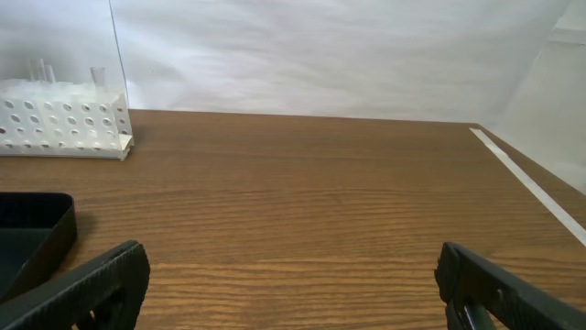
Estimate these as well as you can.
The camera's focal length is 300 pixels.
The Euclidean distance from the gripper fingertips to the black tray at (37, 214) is 32.7 cm.
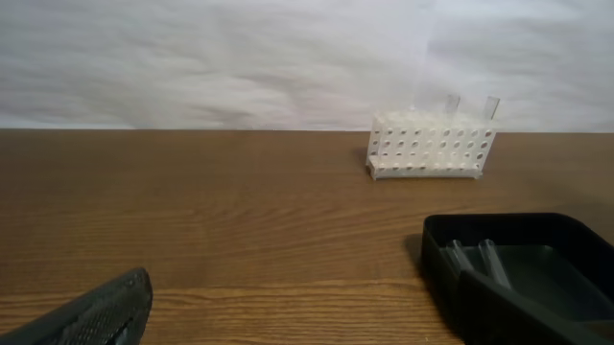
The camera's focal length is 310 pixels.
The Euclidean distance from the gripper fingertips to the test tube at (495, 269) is 31.7 cm.
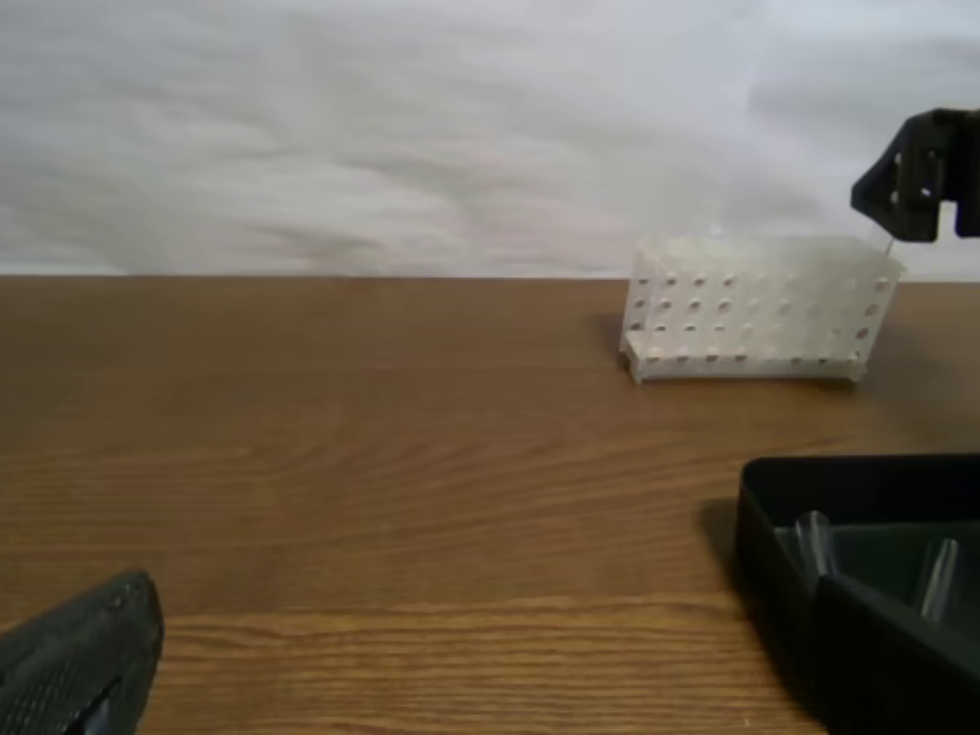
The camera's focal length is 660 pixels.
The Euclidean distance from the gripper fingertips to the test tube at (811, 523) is 31.1 cm.
